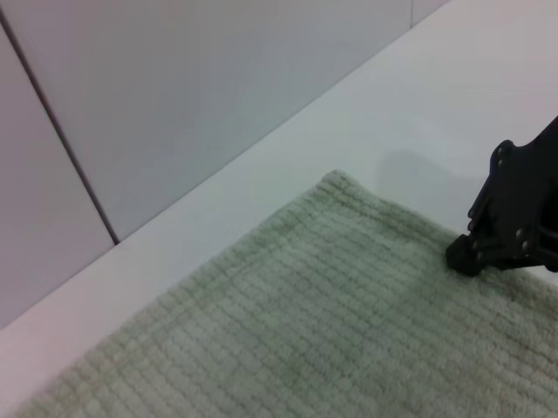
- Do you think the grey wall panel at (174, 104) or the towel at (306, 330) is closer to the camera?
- The towel.
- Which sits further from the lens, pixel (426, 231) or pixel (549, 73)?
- Pixel (549, 73).
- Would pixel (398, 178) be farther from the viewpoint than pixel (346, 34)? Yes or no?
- No.
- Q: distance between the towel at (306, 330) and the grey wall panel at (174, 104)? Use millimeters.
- 187 mm.
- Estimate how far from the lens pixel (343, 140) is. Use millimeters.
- 456 mm.
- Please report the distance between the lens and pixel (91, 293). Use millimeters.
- 375 mm.
